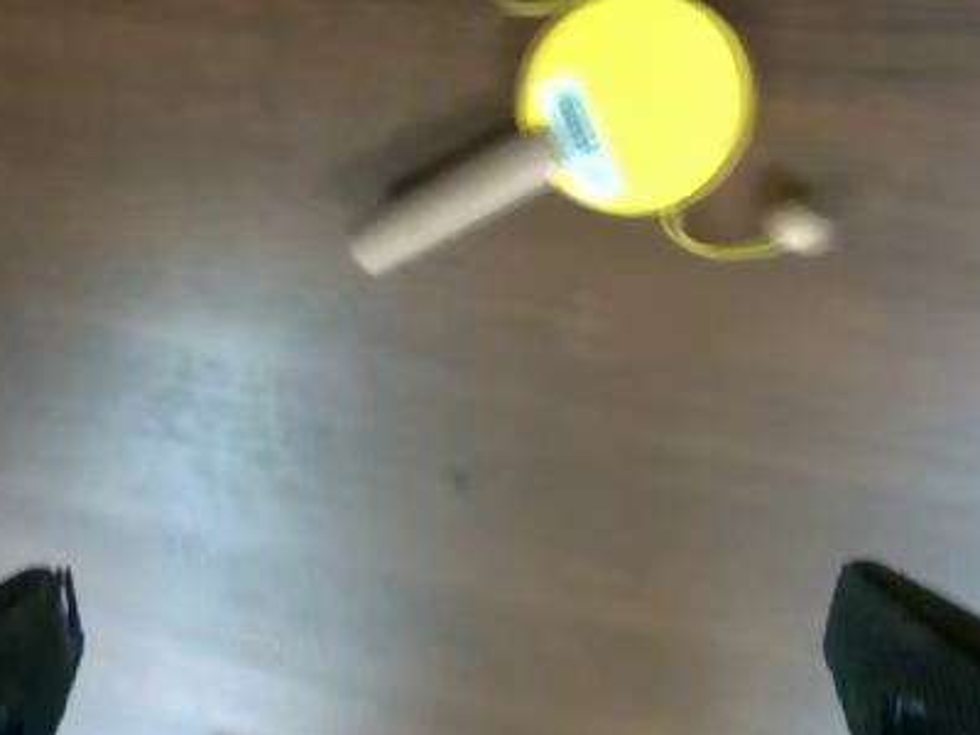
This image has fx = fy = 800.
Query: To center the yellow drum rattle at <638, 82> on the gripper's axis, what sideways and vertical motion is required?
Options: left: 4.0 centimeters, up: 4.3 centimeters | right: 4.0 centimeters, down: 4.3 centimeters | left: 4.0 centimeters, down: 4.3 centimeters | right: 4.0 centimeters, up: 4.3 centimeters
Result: right: 4.0 centimeters, up: 4.3 centimeters
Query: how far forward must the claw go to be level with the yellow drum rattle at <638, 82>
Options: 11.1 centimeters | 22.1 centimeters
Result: 11.1 centimeters
